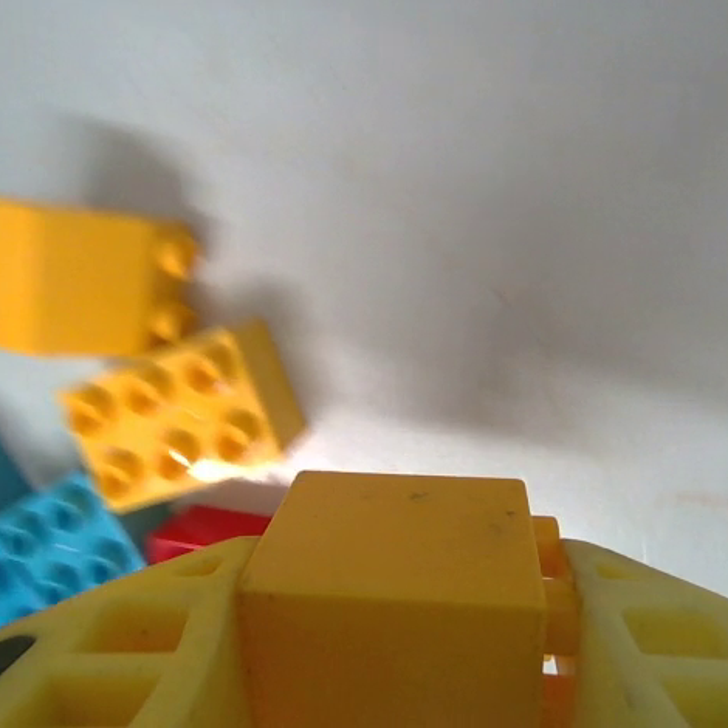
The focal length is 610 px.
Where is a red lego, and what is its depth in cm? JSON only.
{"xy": [199, 527], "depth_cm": 15.3}
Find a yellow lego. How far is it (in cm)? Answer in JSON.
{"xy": [75, 279], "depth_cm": 12.9}
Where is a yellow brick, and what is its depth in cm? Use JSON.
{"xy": [392, 597], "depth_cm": 7.2}
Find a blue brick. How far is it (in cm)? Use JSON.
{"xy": [72, 546], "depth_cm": 15.0}
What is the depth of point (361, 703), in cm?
7.6
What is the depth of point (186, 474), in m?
0.140
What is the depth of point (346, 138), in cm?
13.8
